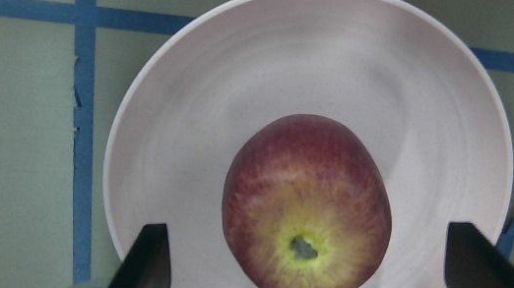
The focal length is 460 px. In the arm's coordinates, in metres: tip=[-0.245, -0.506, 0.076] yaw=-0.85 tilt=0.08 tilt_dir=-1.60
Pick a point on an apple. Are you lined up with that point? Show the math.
Apple: at (307, 215)
Going straight down, the gripper lands at: (301, 216)
Gap right in the image ≈ 0.002 m
Gap up in the image ≈ 0.001 m
Image right, in the arm's axes = (cos(yaw), sin(yaw)) = (cos(-0.85), sin(-0.85)) = (0.660, -0.751)
Image up, in the arm's axes = (-sin(yaw), cos(yaw)) = (0.751, 0.660)
Move = gap right * image right + gap up * image up = 0.002 * (0.660, -0.751) + 0.001 * (0.751, 0.660) = (0.002, -0.001) m
Target = tip + move = (-0.245, -0.506) + (0.002, -0.001) = (-0.243, -0.507) m
Distance to move = sqrt(0.002^2 + (-0.001)^2) = 0.002 m
Lined up (within 0.02 m)? 0.002 < 0.02, so yes
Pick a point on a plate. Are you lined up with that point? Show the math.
Plate: at (351, 55)
Going straight down, the gripper lands at: (301, 216)
Gap right in the image ≈ 0.029 m
Gap up in the image ≈ 0.053 m
Image right, in the arm's axes = (cos(yaw), sin(yaw)) = (cos(-0.85), sin(-0.85)) = (0.660, -0.751)
Image up, in the arm's axes = (-sin(yaw), cos(yaw)) = (0.751, 0.660)
Move = gap right * image right + gap up * image up = 0.029 * (0.660, -0.751) + 0.053 * (0.751, 0.660) = (0.059, 0.013) m
Target = tip + move = (-0.245, -0.506) + (0.059, 0.013) = (-0.186, -0.493) m
Distance to move = sqrt(0.059^2 + 0.013^2) = 0.060 m
Lined up (within 0.02 m)? 0.060 >= 0.02, so no
